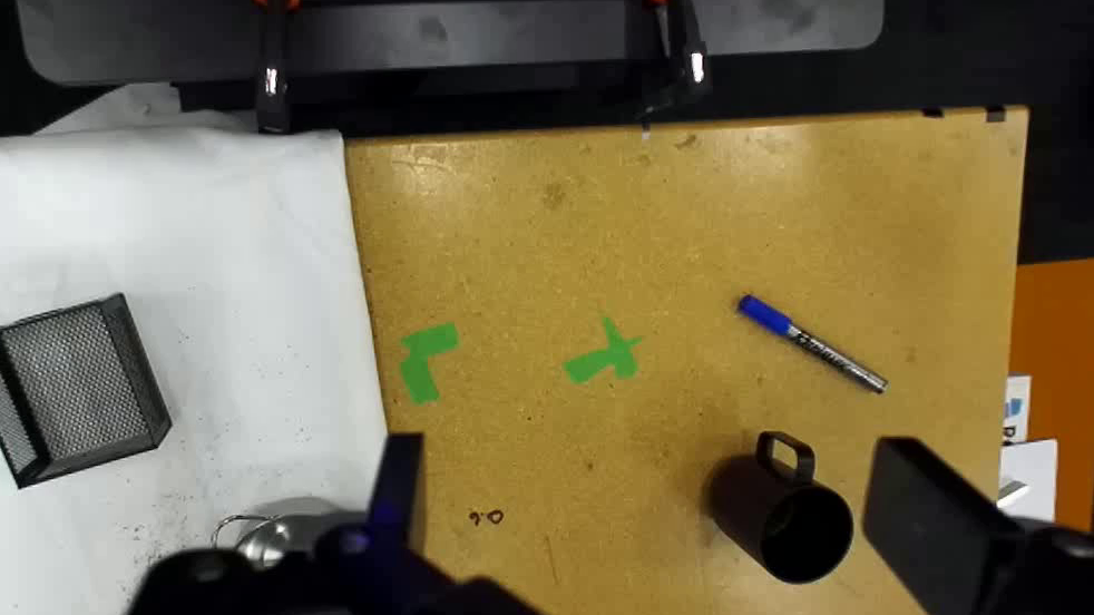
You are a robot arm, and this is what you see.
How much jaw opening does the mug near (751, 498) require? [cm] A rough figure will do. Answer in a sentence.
For the mug near (751, 498), the width is 8 centimetres.
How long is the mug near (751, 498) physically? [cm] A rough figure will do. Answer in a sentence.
The actual length of the mug near (751, 498) is close to 12 centimetres.
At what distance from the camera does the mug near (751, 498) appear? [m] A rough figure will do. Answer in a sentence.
The mug near (751, 498) appears at a camera distance of 0.67 metres.
